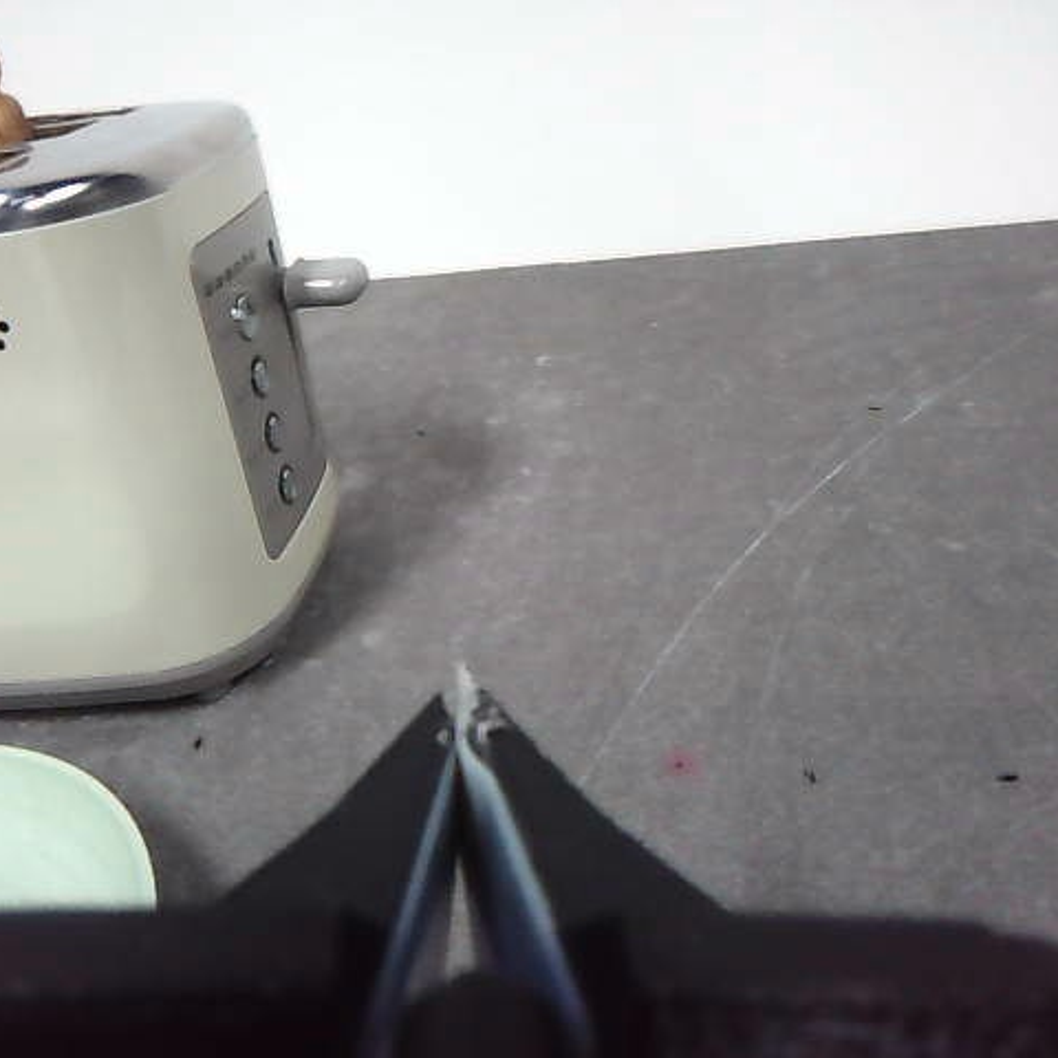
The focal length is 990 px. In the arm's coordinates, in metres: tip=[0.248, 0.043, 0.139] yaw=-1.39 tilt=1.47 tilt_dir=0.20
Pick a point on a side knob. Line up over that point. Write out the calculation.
Side knob: at (325, 278)
Where the gripper would land: below the picture
Gap right in the picture ~ -0.051 m
Gap up in the picture ~ 0.250 m
Picture right, in the arm's axes = (cos(yaw), sin(yaw)) = (cos(-1.39), sin(-1.39)) = (0.180, -0.984)
Picture up, in the arm's axes = (-sin(yaw), cos(yaw)) = (0.984, 0.180)
Move = gap right * picture right + gap up * picture up = -0.051 * (0.180, -0.984) + 0.250 * (0.984, 0.180) = (0.237, 0.095) m
New position = tip + move = (0.248, 0.043) + (0.237, 0.095) = (0.485, 0.138) m
Length of the move = sqrt(0.237**2 + 0.095**2) = 0.255 m
Lined up already (within 0.02 m)? 0.255 >= 0.02, so no
